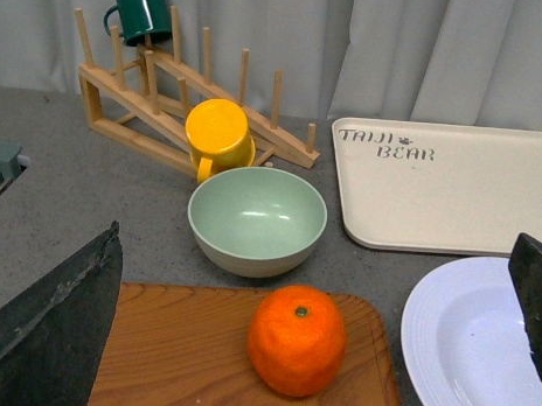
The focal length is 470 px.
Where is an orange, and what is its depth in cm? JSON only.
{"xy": [296, 338], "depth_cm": 32.1}
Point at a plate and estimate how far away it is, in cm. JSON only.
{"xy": [468, 354], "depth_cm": 39.6}
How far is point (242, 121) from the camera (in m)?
0.501
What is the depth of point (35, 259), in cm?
46.9
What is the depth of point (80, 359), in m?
0.081
